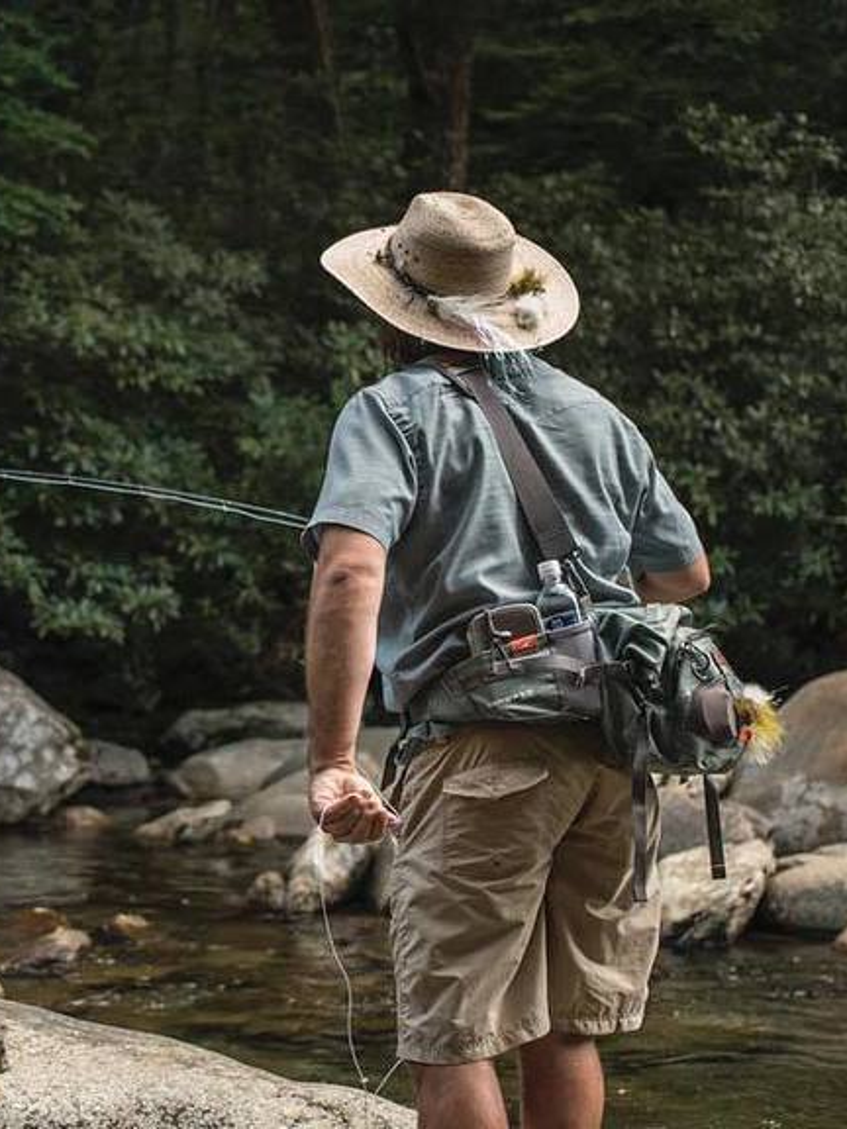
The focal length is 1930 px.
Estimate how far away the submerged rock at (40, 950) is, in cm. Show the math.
Endpoints: (7, 974), (86, 931)
Real size ≈ 33.7 cm
Apparent size = sqrt((86 - 7)^2 + (974 - 931)^2) = 90 px
Distance = focal length * real size / apparent size = 1930 * 33.7 / 90 = 722.7 cm
